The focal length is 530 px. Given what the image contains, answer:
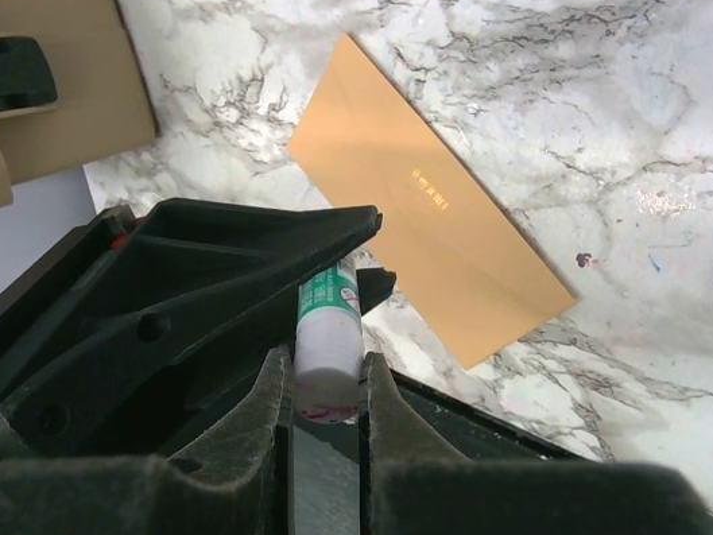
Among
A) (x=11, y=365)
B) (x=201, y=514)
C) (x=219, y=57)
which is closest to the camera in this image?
(x=201, y=514)

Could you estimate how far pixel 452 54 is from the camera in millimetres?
303

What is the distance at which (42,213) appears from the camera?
73.4 centimetres

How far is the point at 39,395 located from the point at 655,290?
277 mm

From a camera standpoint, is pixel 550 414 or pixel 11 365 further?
pixel 550 414

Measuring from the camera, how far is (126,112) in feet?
1.66

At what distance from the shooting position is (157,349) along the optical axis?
0.14 m

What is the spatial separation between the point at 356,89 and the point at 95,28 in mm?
282

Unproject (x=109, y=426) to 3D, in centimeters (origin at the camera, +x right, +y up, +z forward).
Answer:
(-6.7, -4.3, 14.1)

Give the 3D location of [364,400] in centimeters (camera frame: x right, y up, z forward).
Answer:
(0.2, -2.6, 10.4)

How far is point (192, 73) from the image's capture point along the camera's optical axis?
470mm

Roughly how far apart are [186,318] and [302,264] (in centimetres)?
3.8

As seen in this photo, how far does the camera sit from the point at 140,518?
37mm

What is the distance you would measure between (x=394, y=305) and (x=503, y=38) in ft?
0.67

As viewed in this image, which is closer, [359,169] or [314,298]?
[314,298]

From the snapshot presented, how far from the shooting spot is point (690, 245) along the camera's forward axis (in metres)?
0.26

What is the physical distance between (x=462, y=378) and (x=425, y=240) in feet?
0.36

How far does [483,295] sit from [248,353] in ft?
0.69

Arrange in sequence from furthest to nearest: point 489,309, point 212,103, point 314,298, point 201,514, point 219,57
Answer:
point 212,103, point 219,57, point 489,309, point 314,298, point 201,514

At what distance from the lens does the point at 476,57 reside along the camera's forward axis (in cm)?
29.3

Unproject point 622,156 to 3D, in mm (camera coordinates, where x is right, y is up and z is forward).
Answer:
(132, 55, 262)

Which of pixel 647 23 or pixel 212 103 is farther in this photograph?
pixel 212 103

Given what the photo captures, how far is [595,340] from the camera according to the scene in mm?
308
